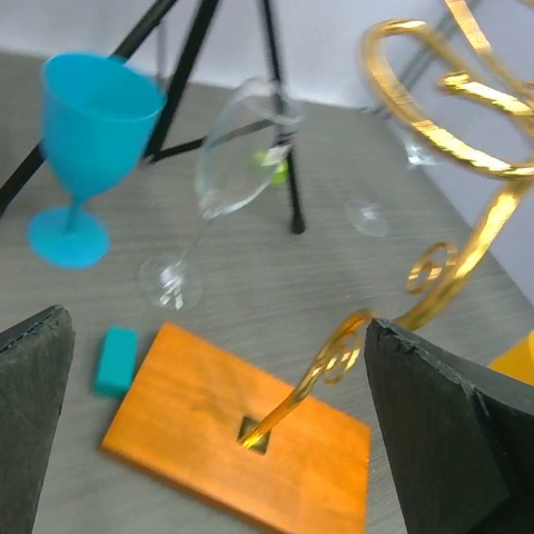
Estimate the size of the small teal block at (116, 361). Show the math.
Physical span ≈ 5.5 cm
Edge pixels: (109, 398), (124, 328)
Span in the image = √((124 - 109)² + (398 - 328)²) = 72 px
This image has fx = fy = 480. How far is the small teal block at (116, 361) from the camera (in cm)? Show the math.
Depth = focal length · physical span / span in the image = 480 · 5.5 / 72 = 36.7 cm
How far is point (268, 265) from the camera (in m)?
0.54
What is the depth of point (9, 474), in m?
0.10
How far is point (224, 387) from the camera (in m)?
0.40
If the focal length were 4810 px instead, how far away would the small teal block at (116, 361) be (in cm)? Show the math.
Depth = focal length · physical span / span in the image = 4810 · 5.5 / 72 = 367.4 cm
